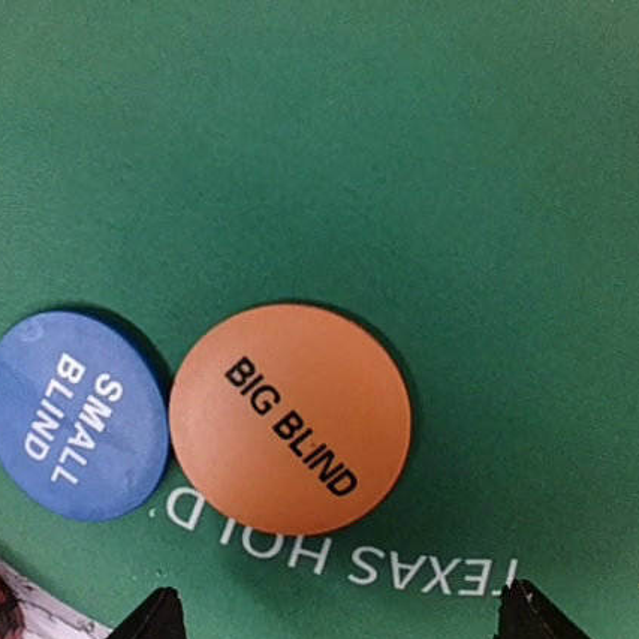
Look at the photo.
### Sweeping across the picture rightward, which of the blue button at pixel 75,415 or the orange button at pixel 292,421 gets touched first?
the blue button

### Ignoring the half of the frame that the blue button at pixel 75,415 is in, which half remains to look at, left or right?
right

